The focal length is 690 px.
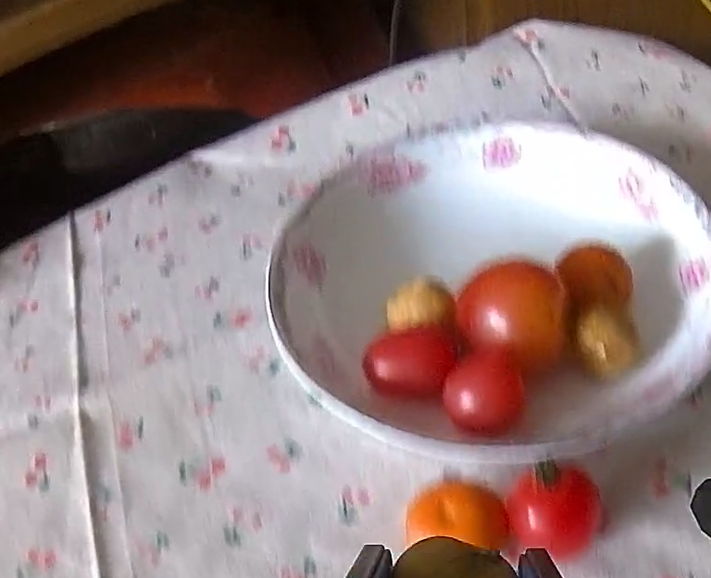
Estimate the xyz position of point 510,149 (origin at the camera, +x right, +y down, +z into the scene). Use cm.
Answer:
(7.2, -6.8, 32.1)

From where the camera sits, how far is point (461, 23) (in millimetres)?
445

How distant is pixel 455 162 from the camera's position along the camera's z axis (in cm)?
32.4

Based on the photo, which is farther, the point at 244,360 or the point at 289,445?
the point at 244,360

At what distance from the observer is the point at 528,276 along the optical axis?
23.4 centimetres

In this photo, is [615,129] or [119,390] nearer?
[119,390]

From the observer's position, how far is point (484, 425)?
217 millimetres

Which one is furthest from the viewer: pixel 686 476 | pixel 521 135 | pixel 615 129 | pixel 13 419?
pixel 615 129

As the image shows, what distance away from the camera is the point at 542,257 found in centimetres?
29.4

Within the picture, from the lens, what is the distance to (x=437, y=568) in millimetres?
135

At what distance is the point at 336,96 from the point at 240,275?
12.9cm

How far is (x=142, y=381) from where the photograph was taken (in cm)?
28.9

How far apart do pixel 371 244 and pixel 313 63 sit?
224 millimetres

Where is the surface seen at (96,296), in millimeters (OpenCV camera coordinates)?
(-131, 0, 335)

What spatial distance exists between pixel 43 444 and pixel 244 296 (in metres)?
0.112

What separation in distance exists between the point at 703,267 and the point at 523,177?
0.327 ft

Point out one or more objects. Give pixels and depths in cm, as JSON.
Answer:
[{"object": "red tomato", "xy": [554, 508], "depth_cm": 18.7}, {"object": "white flowered bowl", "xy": [677, 224], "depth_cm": 26.9}, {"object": "cherry-print tablecloth", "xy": [30, 372], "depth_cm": 30.6}]

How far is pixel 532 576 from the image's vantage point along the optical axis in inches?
4.80
